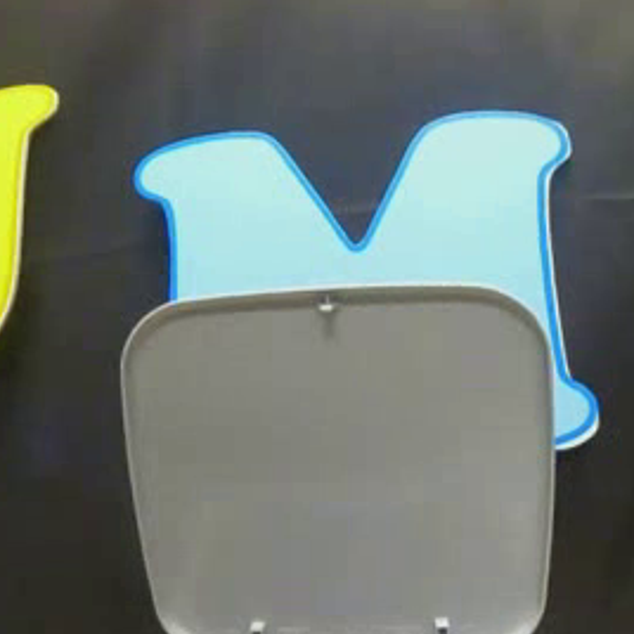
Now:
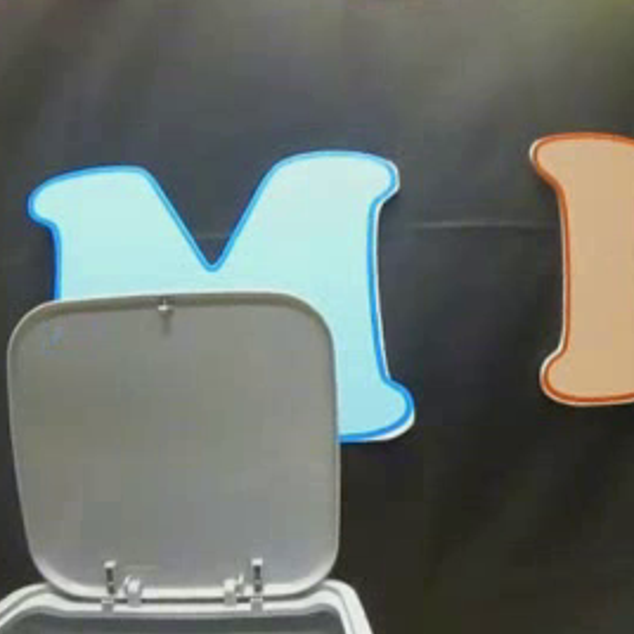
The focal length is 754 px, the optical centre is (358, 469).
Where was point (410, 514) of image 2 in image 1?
[589, 525]
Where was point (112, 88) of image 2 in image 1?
[221, 47]
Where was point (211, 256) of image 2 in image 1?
[355, 233]
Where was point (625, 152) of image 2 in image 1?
out of view
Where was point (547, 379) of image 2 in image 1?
out of view
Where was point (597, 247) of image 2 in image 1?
out of view
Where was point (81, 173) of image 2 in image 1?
[194, 142]
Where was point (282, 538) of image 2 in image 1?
[476, 588]
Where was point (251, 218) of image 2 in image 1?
[400, 189]
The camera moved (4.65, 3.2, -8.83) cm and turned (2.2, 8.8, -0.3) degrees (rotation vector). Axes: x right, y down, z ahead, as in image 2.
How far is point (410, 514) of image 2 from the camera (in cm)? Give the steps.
Match in image 1: (589, 525)
Lens distortion: too large to triangulate
Estimated depth: about 68.9 cm
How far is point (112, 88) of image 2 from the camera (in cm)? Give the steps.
Match in image 1: (221, 47)
Lens distortion: too large to triangulate
Estimated depth: about 62.1 cm
